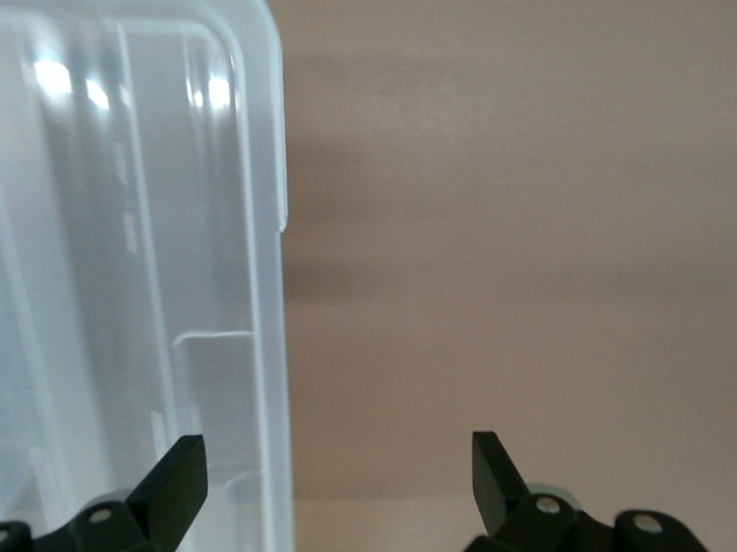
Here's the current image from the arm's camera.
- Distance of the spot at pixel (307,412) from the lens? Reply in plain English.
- The distance between the camera and the spot at pixel (307,412) comes out to 42.8 cm.
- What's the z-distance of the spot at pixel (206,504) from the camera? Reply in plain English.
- Relative to the camera, the spot at pixel (206,504) sits at a depth of 41.9 cm.
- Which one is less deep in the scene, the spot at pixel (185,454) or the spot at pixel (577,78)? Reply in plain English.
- Between the spot at pixel (577,78) and the spot at pixel (185,454), the nearer to the camera turns out to be the spot at pixel (185,454).
